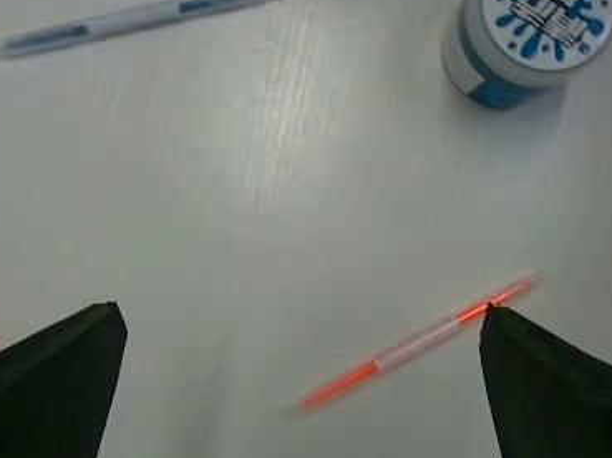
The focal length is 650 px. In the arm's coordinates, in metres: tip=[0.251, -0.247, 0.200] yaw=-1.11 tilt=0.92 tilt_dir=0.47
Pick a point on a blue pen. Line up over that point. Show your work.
Blue pen: at (136, 17)
Spot straight below the gripper: (317, 294)
Gap right in the image ≈ -0.093 m
Gap up in the image ≈ 0.144 m
Image right, in the arm's axes = (cos(yaw), sin(yaw)) = (cos(-1.11), sin(-1.11)) = (0.445, -0.896)
Image up, in the arm's axes = (-sin(yaw), cos(yaw)) = (0.896, 0.445)
Move = gap right × image right + gap up × image up = -0.093 × (0.445, -0.896) + 0.144 × (0.896, 0.445) = (0.088, 0.147) m
Target = tip + move = (0.251, -0.247) + (0.088, 0.147) = (0.339, -0.100) m
Length of the move = √(0.088² + 0.147²) = 0.171 m
Already lined up (within 0.02 m)? 0.171 ≥ 0.02, so no
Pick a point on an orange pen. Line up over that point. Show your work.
Orange pen: at (418, 342)
Spot straight below the gripper: (317, 294)
Gap right in the image ≈ 0.053 m
Gap up in the image ≈ -0.026 m
Image right, in the arm's axes = (cos(yaw), sin(yaw)) = (cos(-1.11), sin(-1.11)) = (0.445, -0.896)
Image up, in the arm's axes = (-sin(yaw), cos(yaw)) = (0.896, 0.445)
Move = gap right × image right + gap up × image up = 0.053 × (0.445, -0.896) + (-0.026) × (0.896, 0.445) = (0.000, -0.059) m
Target = tip + move = (0.251, -0.247) + (0.000, -0.059) = (0.251, -0.306) m
Length of the move = √(0.000² + (-0.059)²) = 0.059 m
Already lined up (within 0.02 m)? 0.059 ≥ 0.02, so no
